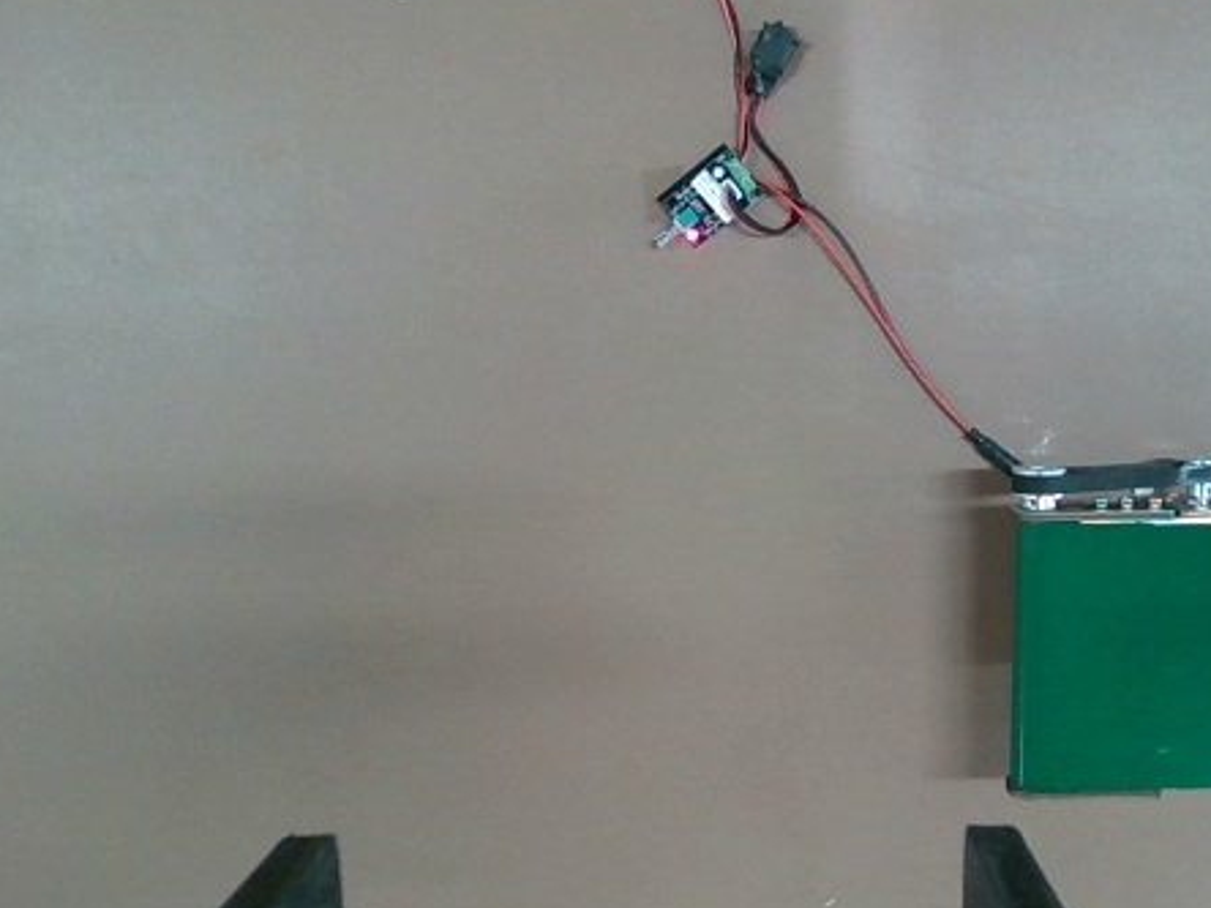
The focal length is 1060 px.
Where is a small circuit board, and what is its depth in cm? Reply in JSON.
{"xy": [721, 186], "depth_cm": 58.5}
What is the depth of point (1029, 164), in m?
0.595
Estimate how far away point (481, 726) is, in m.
0.636
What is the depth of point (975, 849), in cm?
15.5
